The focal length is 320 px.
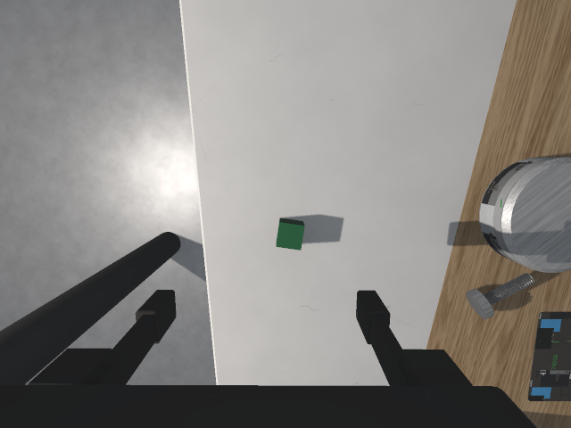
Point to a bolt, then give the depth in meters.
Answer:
(495,294), 0.260 meters

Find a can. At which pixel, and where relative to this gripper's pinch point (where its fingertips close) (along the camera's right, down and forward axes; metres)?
(531, 213), offset (0.184, -0.046, 0.065)

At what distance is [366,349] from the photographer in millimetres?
284

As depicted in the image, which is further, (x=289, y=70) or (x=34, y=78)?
(x=34, y=78)

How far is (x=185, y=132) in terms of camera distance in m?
1.143

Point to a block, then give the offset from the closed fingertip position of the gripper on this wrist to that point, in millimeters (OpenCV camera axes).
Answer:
[290,234], offset (14, -30, 83)

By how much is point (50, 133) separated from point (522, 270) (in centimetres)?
138.5

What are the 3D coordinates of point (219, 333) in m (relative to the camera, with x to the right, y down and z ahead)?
(-0.057, 0.104, 0.281)

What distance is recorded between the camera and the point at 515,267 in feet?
0.893

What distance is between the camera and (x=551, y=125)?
254 millimetres

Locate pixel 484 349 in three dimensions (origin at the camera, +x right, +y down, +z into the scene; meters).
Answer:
(0.175, 0.120, 0.285)

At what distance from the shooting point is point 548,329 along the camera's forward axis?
0.922 feet

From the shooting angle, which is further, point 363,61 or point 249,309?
point 249,309

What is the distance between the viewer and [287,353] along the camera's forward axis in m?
0.284

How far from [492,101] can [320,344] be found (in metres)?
0.242

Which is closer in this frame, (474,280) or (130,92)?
(474,280)

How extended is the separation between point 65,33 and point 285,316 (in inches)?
51.07

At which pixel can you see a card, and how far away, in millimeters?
[551, 358], 286 millimeters

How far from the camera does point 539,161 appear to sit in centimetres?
23.2

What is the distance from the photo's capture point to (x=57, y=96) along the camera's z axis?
44.07 inches

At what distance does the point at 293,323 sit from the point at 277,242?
81 mm
